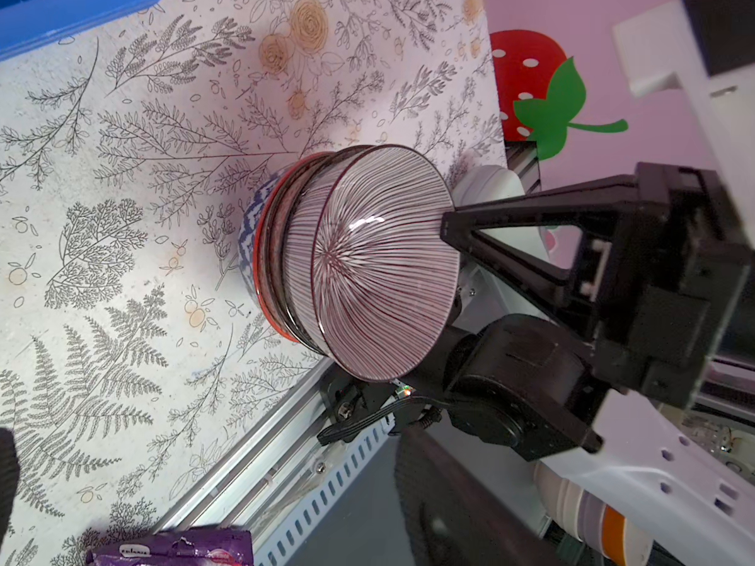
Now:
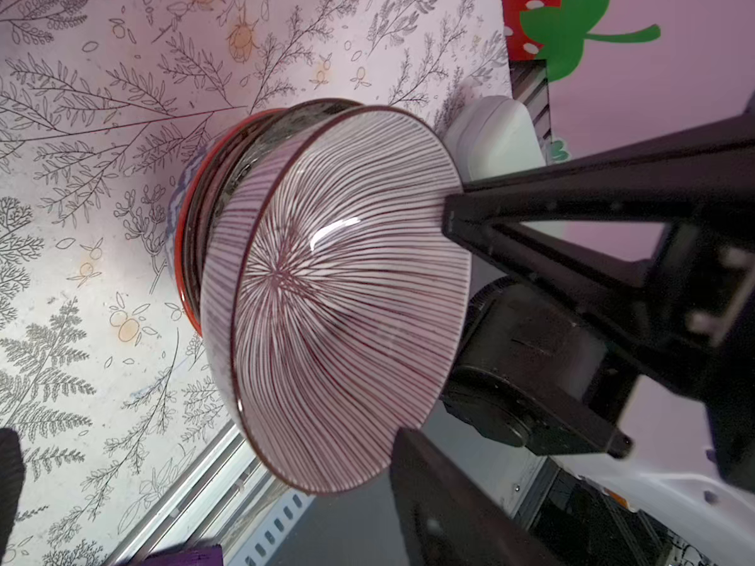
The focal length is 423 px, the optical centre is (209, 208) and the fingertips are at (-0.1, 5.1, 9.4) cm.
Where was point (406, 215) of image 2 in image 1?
[417, 226]
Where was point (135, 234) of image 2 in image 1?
[210, 240]
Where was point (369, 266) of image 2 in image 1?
[390, 261]
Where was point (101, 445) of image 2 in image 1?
[166, 413]
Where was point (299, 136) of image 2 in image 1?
[346, 160]
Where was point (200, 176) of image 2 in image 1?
[276, 192]
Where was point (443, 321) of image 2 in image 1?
[438, 299]
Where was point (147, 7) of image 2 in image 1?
[235, 74]
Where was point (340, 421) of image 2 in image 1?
[366, 352]
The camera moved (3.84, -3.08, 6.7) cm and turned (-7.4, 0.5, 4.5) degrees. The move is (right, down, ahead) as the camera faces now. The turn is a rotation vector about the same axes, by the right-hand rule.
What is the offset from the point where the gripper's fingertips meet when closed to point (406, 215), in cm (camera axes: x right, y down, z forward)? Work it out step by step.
Match in image 1: (417, 226)
Lens distortion: small
Corrected for the turn = (417, 226) rotated by (7.4, -0.5, -4.5) degrees = (412, 155)
Parallax in y = 155 − 215 = -60 px
Pixels from centre = 155 − 208 = -53 px
Depth = (focal length × move down − pixels from centre × move ahead) / parallax = (423 × (-3.08) − (-53) × 6.7) / (-60) = (-1302.84 − (-355.1)) / (-60) = -947.74 / (-60) = 15.8 cm
Right of the camera = (x − centre x) × depth / focal length = (406 − 209) × 15.8 / 423 = 7.4 cm
Down from the camera = (y − centre y) × depth / focal length = (215 − 208) × 15.8 / 423 = 0.3 cm
From the fingertips = (right, down, depth) − fingertips = (7.4, 0.3, 15.8) − (-0.1, 5.1, 9.4) = (7.5, -4.8, 6.4) cm
Would closing now pinch that exact spot? no
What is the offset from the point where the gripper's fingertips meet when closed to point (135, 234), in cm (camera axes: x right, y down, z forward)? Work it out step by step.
Match in image 1: (210, 240)
Lens distortion: small
Corrected for the turn = (210, 240) rotated by (7.4, -0.5, -4.5) degrees = (207, 185)
Parallax in x = 207 − 135 = 72 px
Pixels from centre = 207 − 209 = -2 px
Depth = (focal length × move right − pixels from centre × move ahead) / parallax = (423 × 3.84 − (-2) × 6.7) / 72 = (1624.32 − (-13.4)) / 72 = 1637.72 / 72 = 22.7 cm
Right of the camera = (x − centre x) × depth / focal length = (135 − 209) × 22.7 / 423 = -4.0 cm
Down from the camera = (y − centre y) × depth / focal length = (234 − 208) × 22.7 / 423 = 1.4 cm
From the fingertips = (right, down, depth) − fingertips = (-4.0, 1.4, 22.7) − (-0.1, 5.1, 9.4) = (-3.9, -3.7, 13.3) cm
Would closing now pinch that exact spot? no
